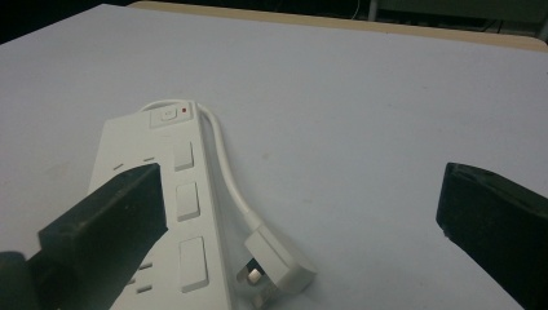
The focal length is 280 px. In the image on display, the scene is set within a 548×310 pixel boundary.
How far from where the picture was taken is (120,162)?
217mm

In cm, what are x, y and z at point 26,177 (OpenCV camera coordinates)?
(-22.0, 2.0, 24.9)

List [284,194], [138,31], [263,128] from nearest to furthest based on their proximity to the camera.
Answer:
[284,194] < [263,128] < [138,31]

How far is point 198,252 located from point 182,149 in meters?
0.092

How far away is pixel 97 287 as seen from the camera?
61 mm

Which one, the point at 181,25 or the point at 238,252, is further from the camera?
the point at 181,25

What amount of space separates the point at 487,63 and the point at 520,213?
13.30 inches

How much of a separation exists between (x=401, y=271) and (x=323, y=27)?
1.224ft

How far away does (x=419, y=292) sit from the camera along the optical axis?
156 mm

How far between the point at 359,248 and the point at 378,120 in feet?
0.436

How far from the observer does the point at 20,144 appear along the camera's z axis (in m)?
0.284

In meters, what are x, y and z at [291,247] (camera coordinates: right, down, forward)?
(0.011, 0.052, 0.160)

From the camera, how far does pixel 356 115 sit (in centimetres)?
27.1

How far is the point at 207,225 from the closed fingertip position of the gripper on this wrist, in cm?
8.2

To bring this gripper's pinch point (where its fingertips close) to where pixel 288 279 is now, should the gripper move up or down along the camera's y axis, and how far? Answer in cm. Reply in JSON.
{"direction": "down", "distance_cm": 5.3}

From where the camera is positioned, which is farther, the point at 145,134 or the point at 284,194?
the point at 145,134

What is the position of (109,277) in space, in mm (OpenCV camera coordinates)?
(-38, 28, 64)

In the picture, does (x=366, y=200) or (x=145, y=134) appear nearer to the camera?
(x=366, y=200)

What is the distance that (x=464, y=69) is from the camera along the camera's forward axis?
314mm

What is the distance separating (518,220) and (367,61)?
1.032 ft

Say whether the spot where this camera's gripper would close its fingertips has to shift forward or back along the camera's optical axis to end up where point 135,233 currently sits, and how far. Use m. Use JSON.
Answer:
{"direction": "back", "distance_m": 0.040}

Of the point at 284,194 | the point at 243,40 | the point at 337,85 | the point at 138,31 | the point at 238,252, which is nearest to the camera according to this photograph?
the point at 238,252

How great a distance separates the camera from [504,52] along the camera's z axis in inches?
13.09

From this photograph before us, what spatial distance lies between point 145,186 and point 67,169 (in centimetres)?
23.0

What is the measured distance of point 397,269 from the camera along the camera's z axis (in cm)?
16.6

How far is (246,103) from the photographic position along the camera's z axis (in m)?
0.301

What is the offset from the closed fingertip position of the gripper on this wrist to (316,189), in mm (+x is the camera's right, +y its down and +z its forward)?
(24, 17, 101)
